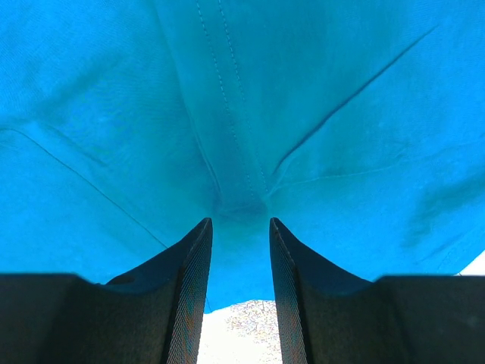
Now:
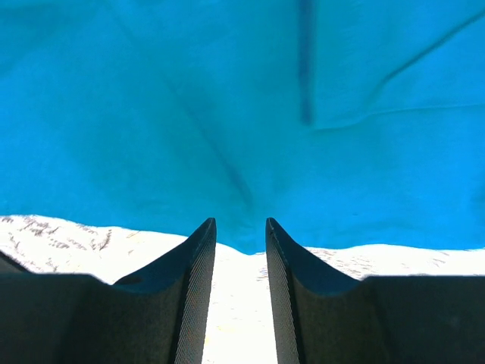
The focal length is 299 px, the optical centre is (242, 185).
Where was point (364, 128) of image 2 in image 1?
[278, 198]
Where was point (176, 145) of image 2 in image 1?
[114, 230]
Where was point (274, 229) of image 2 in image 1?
on the gripper
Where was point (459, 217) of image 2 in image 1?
[398, 258]
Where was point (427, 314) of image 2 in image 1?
on the gripper
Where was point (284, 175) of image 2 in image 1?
[219, 243]
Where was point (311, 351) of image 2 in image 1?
on the gripper
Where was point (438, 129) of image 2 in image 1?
[348, 191]
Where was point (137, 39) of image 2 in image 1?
[53, 153]
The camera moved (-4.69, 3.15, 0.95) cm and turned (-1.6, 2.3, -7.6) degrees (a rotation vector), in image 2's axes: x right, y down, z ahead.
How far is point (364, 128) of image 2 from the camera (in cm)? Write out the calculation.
In image 1: (278, 198)
Lens distortion: small
Corrected for the turn = (278, 198) rotated by (1.6, -2.3, 7.6) degrees = (264, 193)
Parallax in x = 264 - 364 = -100 px
Pixels from centre = 264 - 242 = 22 px
Depth = (focal length * move right - pixels from centre * move ahead) / parallax = (299 * (-4.69) - 22 * 0.95) / (-100) = (-1402.31 - 20.9) / (-100) = -1423.21 / (-100) = 14.2 cm
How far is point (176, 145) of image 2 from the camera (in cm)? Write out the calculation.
In image 1: (114, 230)
Lens distortion: small
Corrected for the turn = (114, 230) rotated by (1.6, -2.3, 7.6) degrees = (96, 204)
Parallax in x = 96 - 176 = -80 px
Pixels from centre = 96 - 242 = -146 px
Depth = (focal length * move right - pixels from centre * move ahead) / parallax = (299 * (-4.69) - (-146) * 0.95) / (-80) = (-1402.31 - (-138.7)) / (-80) = -1263.61 / (-80) = 15.8 cm
